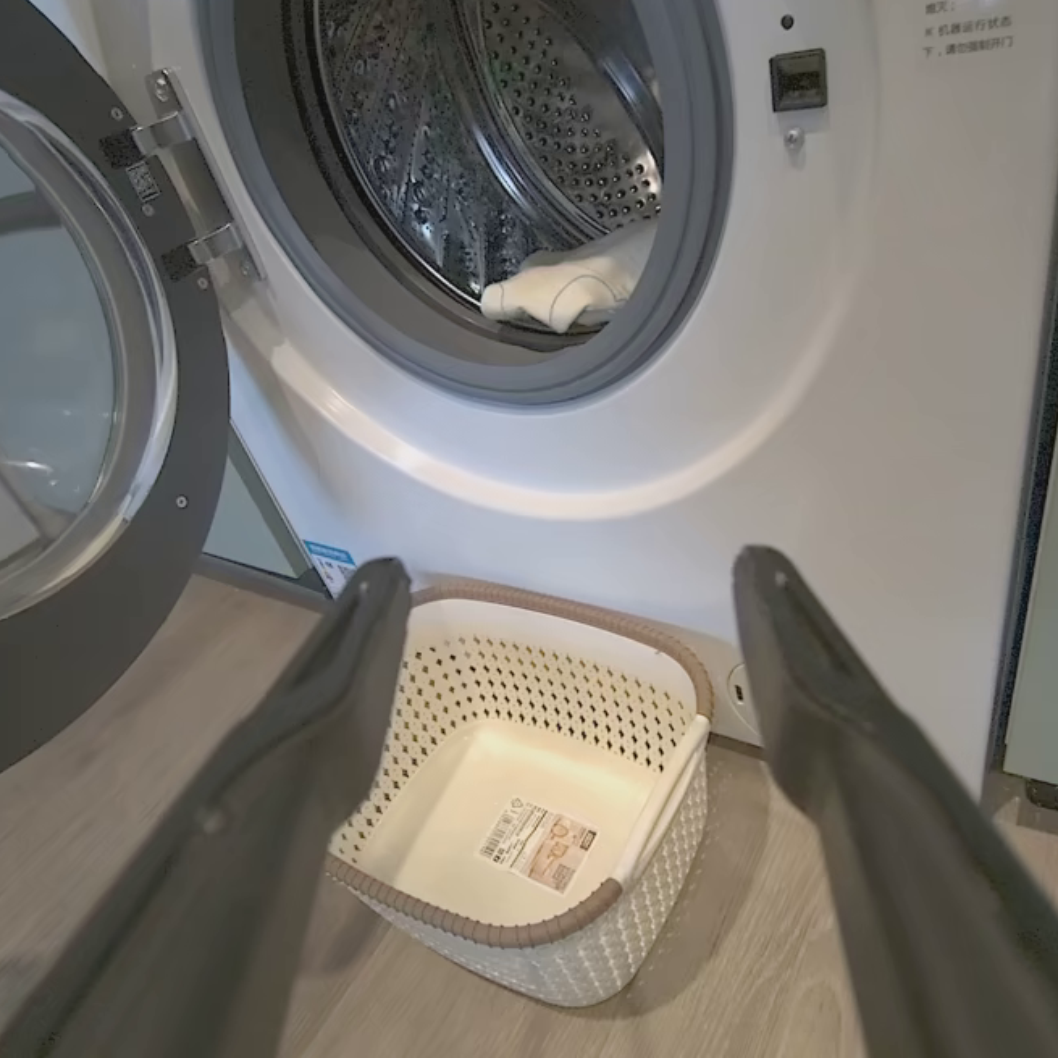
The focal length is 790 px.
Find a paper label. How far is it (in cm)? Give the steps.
Pixel: (537, 845)
Edges: (496, 822), (580, 864)
Size in pixels = sqrt((580 - 496)**2 + (864 - 822)**2) = 94 px
True size ~ 7.1 cm
Distance from the camera = focal length * true size / size in pixels = 790 * 7.1 / 94 = 59.7 cm
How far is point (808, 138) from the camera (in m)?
0.309
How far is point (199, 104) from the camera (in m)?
0.461
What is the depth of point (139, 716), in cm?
79.9
